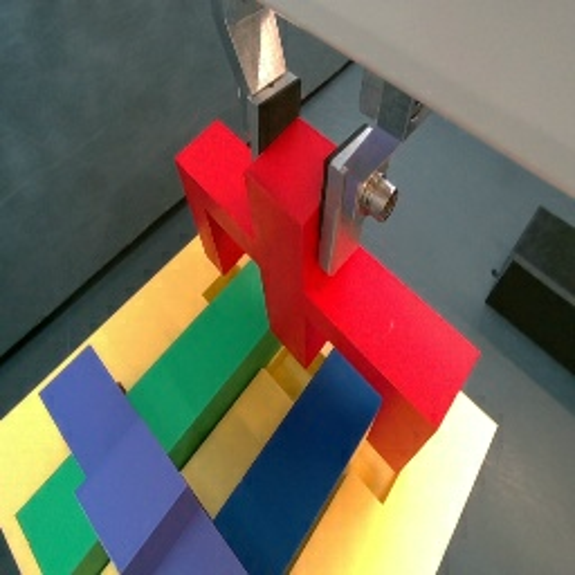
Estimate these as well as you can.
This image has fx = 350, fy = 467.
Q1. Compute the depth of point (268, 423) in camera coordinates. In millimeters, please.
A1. about 218 mm

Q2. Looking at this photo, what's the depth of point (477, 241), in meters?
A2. about 0.360 m

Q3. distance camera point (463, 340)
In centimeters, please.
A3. about 13.3 cm

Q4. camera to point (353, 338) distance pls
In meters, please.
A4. about 0.136 m

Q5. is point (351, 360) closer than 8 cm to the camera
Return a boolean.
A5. false

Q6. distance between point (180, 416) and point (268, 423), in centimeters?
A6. about 5.5 cm

